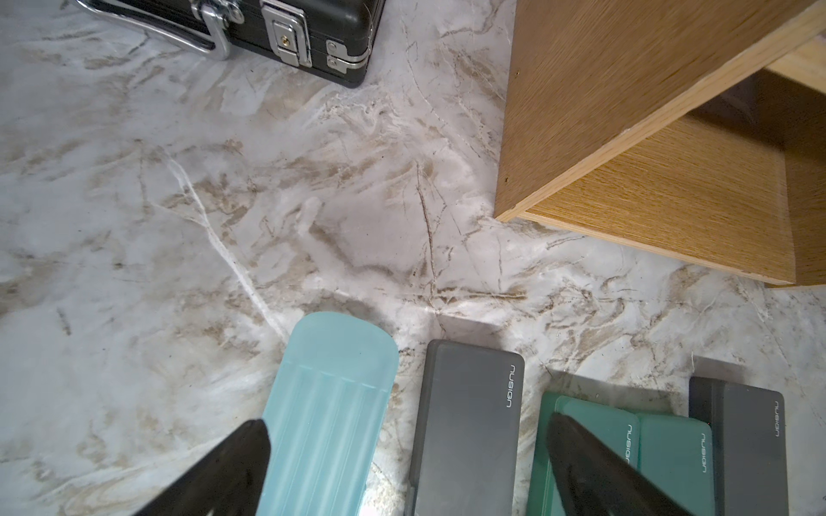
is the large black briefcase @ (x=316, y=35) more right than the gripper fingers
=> No.
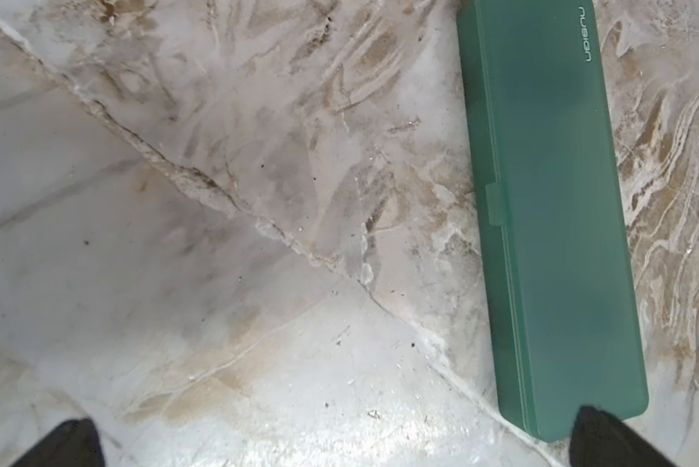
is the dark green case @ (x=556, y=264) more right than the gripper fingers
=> Yes.
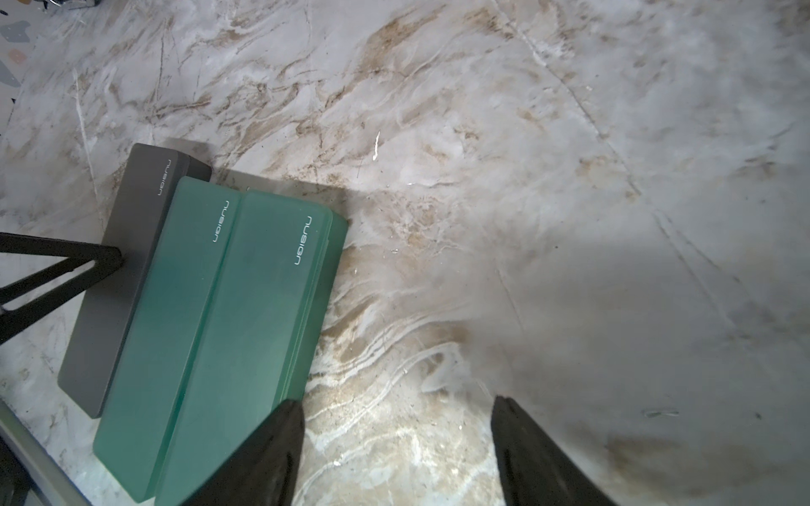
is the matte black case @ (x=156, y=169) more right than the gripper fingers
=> No.
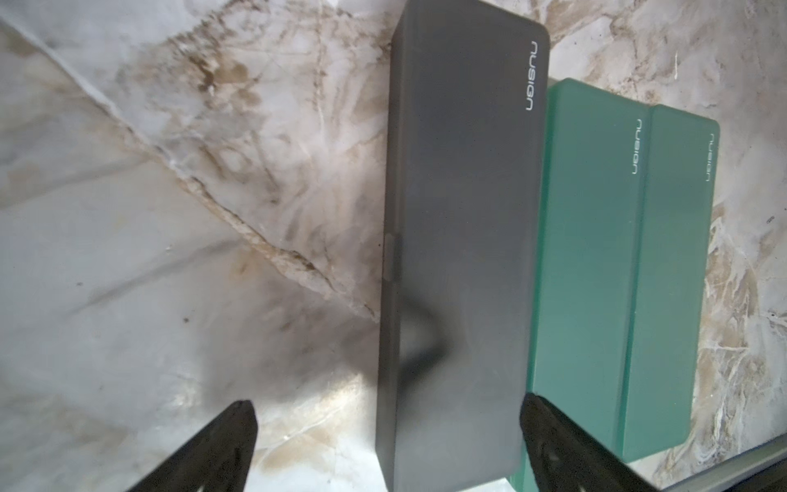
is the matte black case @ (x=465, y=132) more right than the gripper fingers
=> Yes.
